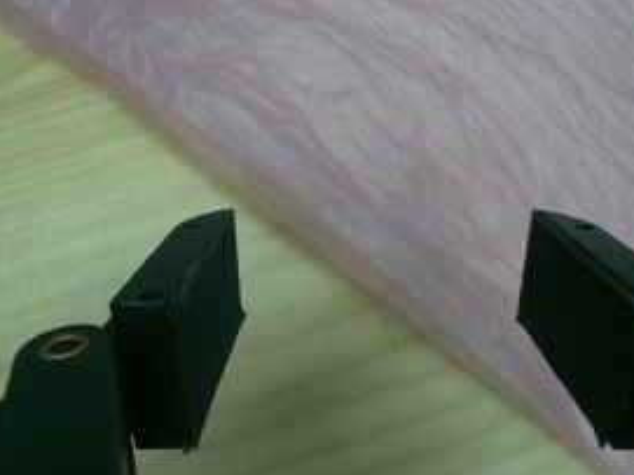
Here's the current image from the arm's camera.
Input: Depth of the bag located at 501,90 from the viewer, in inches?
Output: 7 in.
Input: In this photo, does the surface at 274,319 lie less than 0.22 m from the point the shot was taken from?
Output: Yes.
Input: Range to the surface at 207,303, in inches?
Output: 3 in.
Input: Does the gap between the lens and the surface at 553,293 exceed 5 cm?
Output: Yes.
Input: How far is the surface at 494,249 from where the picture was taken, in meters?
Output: 0.15 m.
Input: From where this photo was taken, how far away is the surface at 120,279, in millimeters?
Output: 136 mm.
